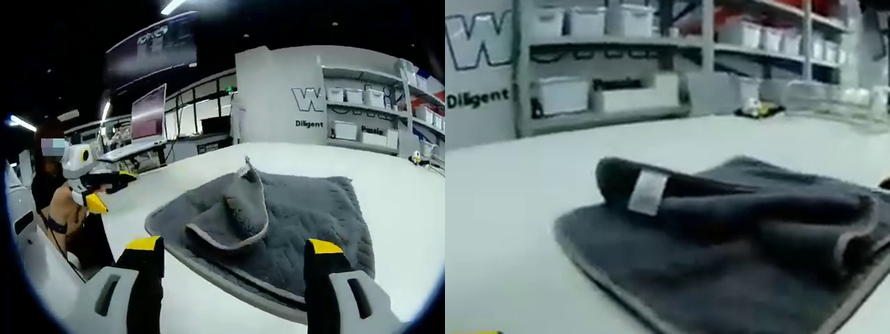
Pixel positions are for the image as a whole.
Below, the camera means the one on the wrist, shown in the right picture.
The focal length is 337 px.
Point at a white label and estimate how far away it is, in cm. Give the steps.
Position in the image: (646, 192)
Edge pixels: (641, 212), (655, 172)
Apparent size = √((655 − 641)² + (212 − 172)²) = 42 px
Physical size ≈ 4.8 cm
Distance = focal length × physical size / apparent size = 337 × 4.8 / 42 = 38.5 cm
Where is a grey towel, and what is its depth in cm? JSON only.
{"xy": [726, 263], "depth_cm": 28.2}
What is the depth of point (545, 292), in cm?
24.5
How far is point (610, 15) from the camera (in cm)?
227.1
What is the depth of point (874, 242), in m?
0.298
